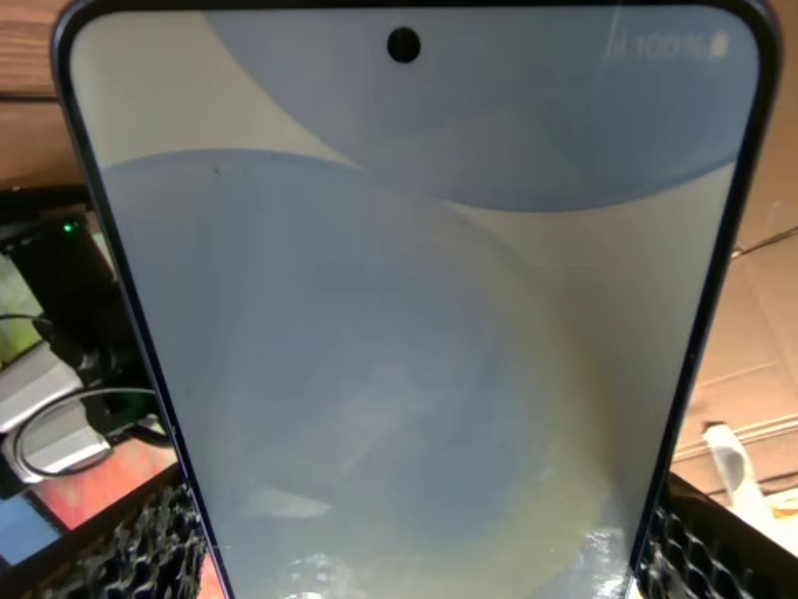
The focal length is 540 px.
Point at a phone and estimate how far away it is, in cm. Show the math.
Pixel: (421, 185)
Edge pixels: (127, 298), (715, 298)
Size in pixels = 715 − 127 = 588 px
Physical size ≈ 7.7 cm
Distance = focal length × physical size ÷ size in pixels = 540 × 7.7 ÷ 588 = 7.1 cm
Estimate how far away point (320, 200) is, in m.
0.066
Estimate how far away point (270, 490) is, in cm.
8.7
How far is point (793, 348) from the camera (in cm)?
85.3
